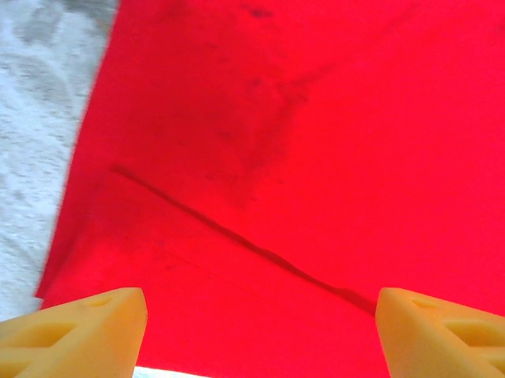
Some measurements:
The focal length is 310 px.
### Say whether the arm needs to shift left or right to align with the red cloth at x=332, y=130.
right

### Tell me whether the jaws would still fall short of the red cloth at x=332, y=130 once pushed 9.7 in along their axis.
no

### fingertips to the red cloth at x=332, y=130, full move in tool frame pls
right: 1.6 in; up: 1.0 in; forward: 4.2 in

